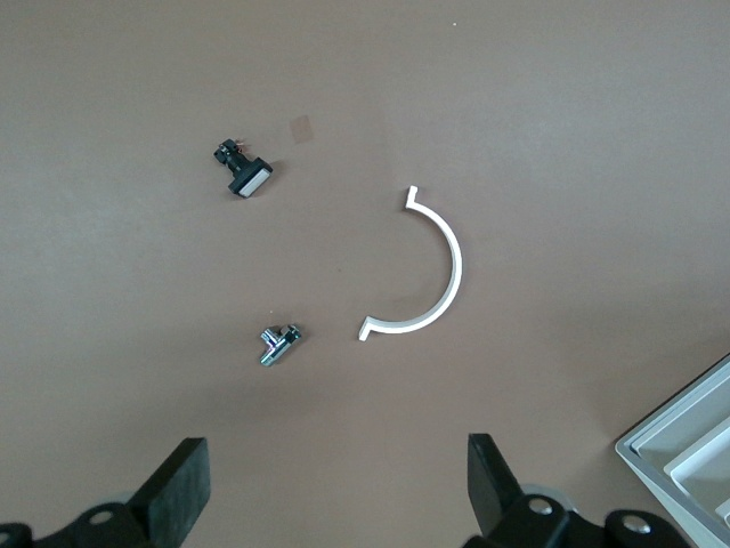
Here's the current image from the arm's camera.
What's the distance to pixel 634,401 from the camera position? Measure in centimetres.

Maybe 56.6 cm.

How far into the scene is pixel 108,167, counting from the camera? Measure in centimetres.

Roughly 53.2 cm.

Distance, pixel 585,188 to pixel 351,240? Measure in centimetres.

They're about 29.0 cm apart.

pixel 353,147 further than 20 cm from cam

Yes

